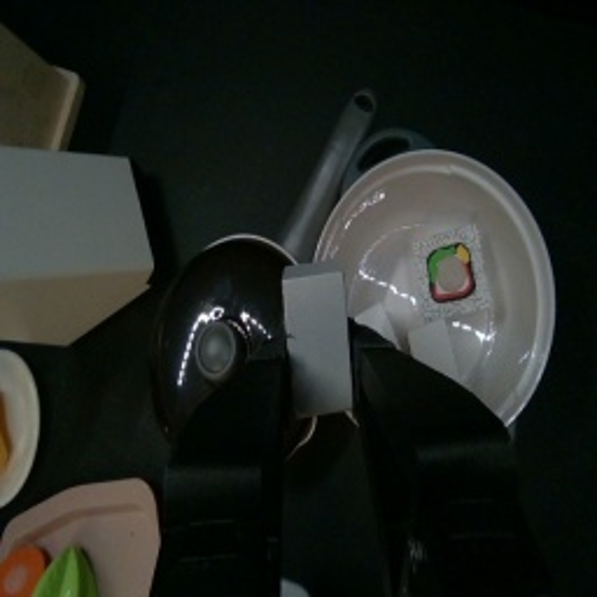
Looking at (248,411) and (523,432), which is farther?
(523,432)

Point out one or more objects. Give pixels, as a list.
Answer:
- white pan (500, 353)
- black pot (215, 339)

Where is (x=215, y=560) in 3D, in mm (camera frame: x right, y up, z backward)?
(-15, -36, -67)

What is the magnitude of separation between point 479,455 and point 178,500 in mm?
59

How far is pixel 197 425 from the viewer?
8.2cm

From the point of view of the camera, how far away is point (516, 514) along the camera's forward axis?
2.77 inches

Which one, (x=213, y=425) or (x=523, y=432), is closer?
(x=213, y=425)

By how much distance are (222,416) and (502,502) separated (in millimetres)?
60

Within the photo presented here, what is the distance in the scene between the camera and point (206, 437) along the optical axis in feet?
0.254

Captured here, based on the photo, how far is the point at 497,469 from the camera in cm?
7.1

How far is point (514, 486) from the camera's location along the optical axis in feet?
0.234

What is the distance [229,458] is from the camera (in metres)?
0.073

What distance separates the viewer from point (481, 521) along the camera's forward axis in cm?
6.9

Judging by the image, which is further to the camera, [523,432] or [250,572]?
[523,432]

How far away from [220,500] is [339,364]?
0.200 ft

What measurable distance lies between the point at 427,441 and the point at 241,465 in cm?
3.7

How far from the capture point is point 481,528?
6.8 cm

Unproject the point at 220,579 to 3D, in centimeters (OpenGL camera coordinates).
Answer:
(-1.4, -3.7, -6.5)
